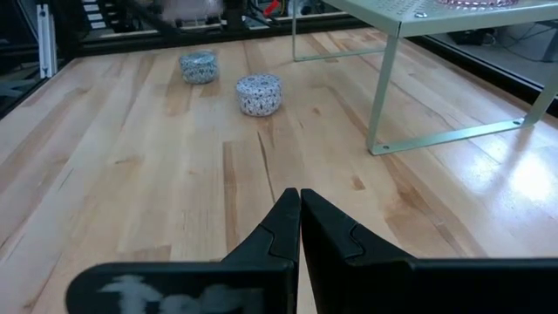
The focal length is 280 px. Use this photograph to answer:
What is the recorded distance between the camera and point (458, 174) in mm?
276

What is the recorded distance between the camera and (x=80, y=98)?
0.457 metres

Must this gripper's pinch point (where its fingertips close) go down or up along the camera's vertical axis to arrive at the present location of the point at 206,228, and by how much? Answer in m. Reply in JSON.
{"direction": "down", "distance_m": 0.043}

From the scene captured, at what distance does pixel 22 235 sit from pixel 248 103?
0.259 m

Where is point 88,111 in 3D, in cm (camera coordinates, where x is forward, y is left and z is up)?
(42.2, 28.4, 6.6)

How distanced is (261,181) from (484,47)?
138.79 inches

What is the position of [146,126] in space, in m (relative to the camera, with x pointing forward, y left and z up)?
(0.379, 0.176, 0.040)

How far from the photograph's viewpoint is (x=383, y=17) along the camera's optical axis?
23.6 cm

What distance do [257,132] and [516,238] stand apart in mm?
268

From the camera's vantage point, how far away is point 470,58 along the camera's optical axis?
46.9 centimetres

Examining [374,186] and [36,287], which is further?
[374,186]

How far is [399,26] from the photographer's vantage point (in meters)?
0.218

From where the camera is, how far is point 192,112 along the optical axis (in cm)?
40.2

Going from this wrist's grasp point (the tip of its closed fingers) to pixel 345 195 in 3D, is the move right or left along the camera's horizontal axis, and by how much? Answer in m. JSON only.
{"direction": "right", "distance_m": 0.052}

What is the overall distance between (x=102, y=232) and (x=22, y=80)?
478 mm

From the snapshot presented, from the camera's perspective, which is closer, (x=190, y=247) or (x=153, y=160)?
(x=190, y=247)

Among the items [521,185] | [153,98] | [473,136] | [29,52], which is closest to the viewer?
[521,185]

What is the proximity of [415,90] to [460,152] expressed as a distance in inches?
5.95

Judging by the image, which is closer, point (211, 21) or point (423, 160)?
point (423, 160)

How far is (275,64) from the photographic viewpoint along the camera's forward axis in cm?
53.1

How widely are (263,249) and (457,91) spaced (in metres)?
0.458

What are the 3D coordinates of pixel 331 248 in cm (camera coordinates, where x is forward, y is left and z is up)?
(6.9, -1.3, -2.2)

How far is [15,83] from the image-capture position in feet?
1.698

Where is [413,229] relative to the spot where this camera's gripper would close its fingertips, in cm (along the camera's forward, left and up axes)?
(12.0, -9.9, -4.2)

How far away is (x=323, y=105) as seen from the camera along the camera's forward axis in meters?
0.399

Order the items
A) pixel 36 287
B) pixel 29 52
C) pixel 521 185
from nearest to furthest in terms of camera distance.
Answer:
pixel 36 287, pixel 521 185, pixel 29 52

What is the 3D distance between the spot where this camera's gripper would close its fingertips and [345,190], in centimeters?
16.8
